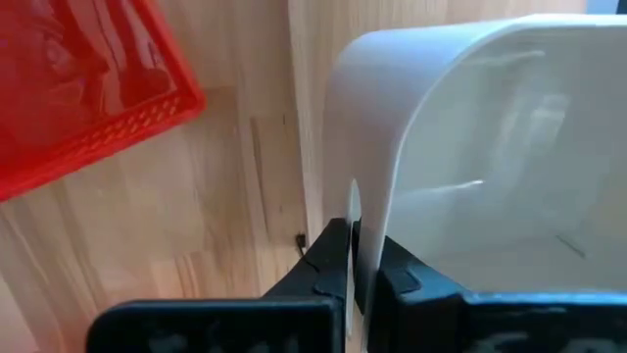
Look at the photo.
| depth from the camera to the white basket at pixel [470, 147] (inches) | 6 |
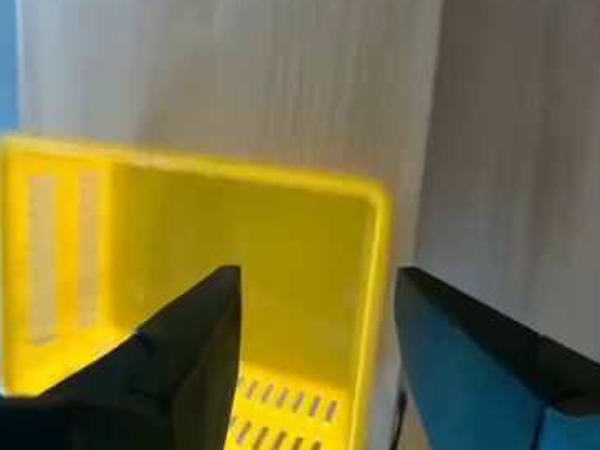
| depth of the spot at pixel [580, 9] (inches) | 9 |
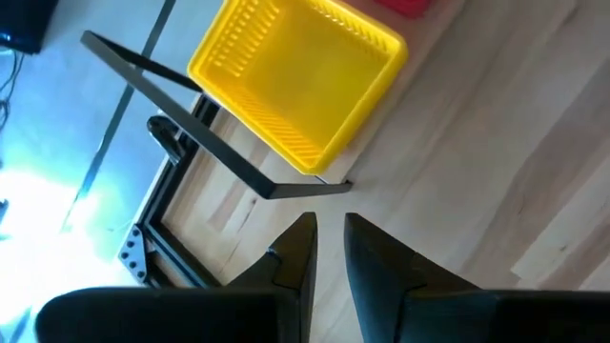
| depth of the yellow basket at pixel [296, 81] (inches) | 12 |
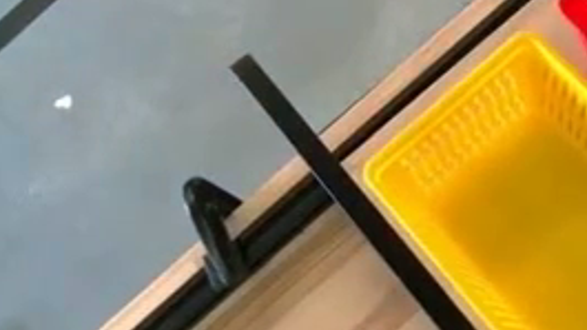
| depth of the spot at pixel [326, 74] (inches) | 61 |
